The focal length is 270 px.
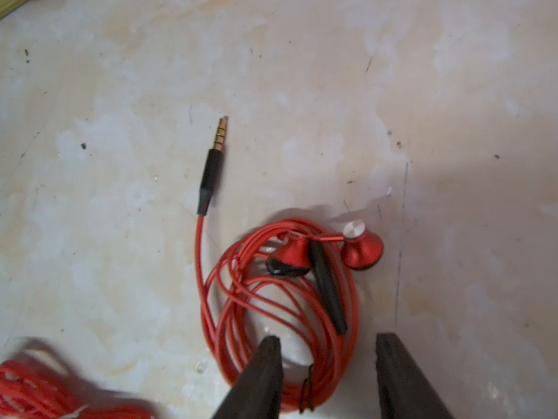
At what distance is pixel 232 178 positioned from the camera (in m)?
0.126

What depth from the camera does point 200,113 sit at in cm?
13.3

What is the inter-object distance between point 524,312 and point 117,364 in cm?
17.4

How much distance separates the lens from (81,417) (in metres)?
0.140

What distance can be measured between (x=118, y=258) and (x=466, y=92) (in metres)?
0.167

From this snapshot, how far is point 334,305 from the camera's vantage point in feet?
0.321

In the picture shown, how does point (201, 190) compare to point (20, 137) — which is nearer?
point (201, 190)

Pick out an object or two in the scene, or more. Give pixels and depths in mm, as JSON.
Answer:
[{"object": "red earphones", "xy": [292, 254], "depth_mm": 101}]

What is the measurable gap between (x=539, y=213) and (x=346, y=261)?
0.069 metres

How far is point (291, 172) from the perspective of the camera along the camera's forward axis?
115 mm

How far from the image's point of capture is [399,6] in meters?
0.100

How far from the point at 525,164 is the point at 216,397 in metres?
0.149

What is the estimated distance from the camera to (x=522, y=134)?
0.272 ft

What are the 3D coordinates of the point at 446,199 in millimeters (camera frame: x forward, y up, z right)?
(92, 3, 62)

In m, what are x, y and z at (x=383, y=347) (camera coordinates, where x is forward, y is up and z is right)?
(0.089, -0.043, 0.036)

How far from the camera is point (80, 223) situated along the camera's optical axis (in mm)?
157
